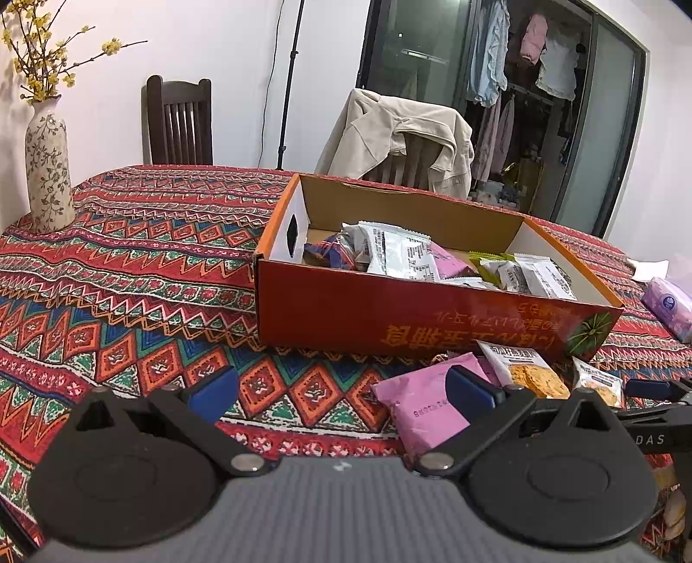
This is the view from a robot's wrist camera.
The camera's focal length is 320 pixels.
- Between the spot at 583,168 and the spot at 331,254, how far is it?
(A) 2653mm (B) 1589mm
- A
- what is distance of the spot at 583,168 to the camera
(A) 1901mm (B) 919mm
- A
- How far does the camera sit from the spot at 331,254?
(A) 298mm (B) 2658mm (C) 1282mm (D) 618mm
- A
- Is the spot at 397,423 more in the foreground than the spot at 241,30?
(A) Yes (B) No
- A
